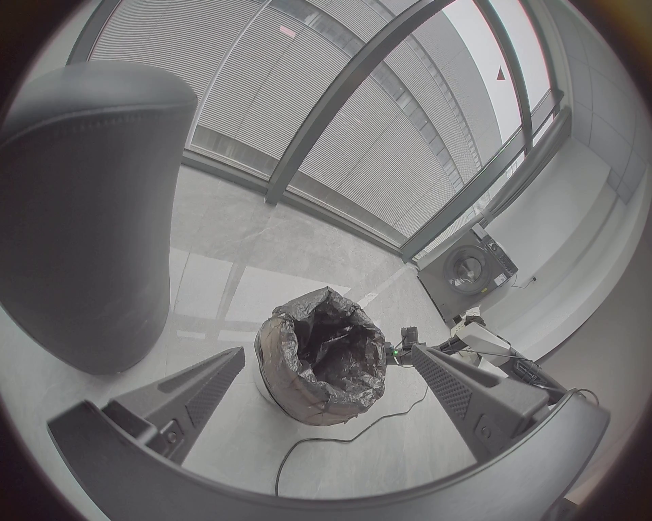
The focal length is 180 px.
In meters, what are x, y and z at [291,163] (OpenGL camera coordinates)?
(-0.171, 0.481, -0.792)

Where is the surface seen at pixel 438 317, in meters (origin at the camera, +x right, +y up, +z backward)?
(1.057, -0.525, -1.443)

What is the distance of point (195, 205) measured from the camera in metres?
0.574

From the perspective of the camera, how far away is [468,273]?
138.2 centimetres

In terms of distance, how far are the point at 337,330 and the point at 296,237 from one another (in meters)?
0.576

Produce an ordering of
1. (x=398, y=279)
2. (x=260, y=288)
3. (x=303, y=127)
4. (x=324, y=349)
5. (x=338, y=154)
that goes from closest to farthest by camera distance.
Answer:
(x=324, y=349) → (x=260, y=288) → (x=303, y=127) → (x=338, y=154) → (x=398, y=279)

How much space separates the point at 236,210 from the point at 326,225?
2.009ft

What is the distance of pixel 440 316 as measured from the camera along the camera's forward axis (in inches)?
58.94

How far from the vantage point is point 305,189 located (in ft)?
3.411

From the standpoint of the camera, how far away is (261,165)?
0.854 meters

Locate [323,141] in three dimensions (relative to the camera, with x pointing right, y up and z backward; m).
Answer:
(-0.013, 0.646, -0.832)

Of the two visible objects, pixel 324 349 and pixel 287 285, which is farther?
pixel 287 285

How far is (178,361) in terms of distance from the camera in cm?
28.4

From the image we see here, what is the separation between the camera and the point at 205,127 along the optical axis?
60.9 centimetres

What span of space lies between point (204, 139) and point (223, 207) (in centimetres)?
40.7

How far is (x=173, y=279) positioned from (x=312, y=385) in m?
0.446

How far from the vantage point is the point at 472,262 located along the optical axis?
1355mm

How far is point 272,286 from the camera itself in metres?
0.593

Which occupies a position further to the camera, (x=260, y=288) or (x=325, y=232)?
(x=325, y=232)

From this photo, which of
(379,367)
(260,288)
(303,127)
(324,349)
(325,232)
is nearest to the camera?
(379,367)

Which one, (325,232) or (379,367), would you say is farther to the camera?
(325,232)

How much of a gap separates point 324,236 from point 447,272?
1.277m

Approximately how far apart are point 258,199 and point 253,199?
33 millimetres
